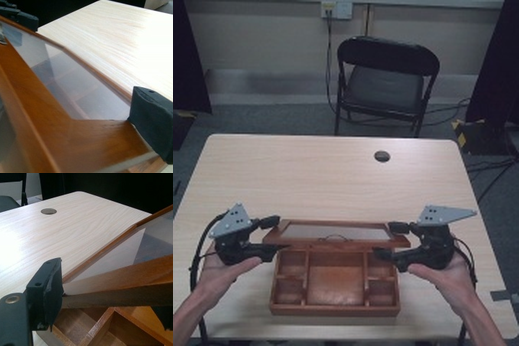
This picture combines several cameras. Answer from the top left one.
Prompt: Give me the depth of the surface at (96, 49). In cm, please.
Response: The camera is 42.7 centimetres from the surface at (96, 49).

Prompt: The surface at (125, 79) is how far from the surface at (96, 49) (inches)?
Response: I'd say 5.3 inches.

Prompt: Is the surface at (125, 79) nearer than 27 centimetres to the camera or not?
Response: no

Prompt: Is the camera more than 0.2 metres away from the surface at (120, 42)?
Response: yes

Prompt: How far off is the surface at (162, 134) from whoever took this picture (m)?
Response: Depth: 0.082 metres.

